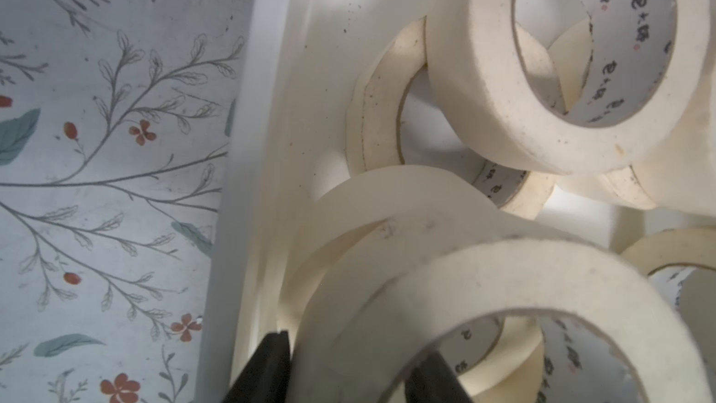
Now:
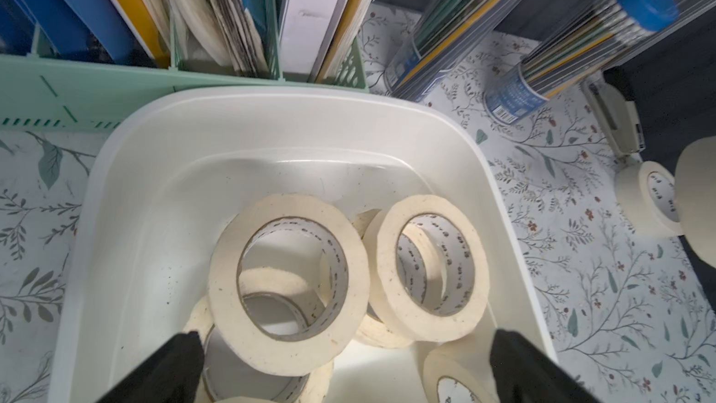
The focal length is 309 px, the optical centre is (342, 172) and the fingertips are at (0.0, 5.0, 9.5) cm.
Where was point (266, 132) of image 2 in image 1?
out of view
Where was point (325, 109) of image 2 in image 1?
out of view
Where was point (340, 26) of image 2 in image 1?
out of view
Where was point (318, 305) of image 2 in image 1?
[559, 104]
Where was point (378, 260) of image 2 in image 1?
out of view
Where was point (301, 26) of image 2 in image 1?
out of view
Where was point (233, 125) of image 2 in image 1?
out of view
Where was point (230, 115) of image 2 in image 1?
out of view
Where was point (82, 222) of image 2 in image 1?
out of view
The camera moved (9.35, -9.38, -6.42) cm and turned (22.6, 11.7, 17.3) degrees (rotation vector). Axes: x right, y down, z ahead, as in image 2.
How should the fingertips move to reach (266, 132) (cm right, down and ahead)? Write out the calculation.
Match in image 1: out of view, so can't triangulate
Depth by eye ≈ 28.4 cm
Right of the camera ≈ -7.0 cm
Down from the camera ≈ -3.4 cm
From the fingertips = (right, down, depth) - fingertips = (-7.0, -3.4, 28.4) - (0.0, 5.0, 9.5) = (-7.0, -8.4, 18.9) cm
Between the fingers? no
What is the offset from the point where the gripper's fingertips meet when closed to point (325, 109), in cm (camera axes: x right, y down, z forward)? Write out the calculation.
Match in image 1: out of view, so can't triangulate
Depth by eye ≈ 27.6 cm
Right of the camera ≈ -1.5 cm
Down from the camera ≈ -5.3 cm
From the fingertips = (right, down, depth) - fingertips = (-1.5, -5.3, 27.6) - (0.0, 5.0, 9.5) = (-1.5, -10.3, 18.1) cm
Between the fingers? no
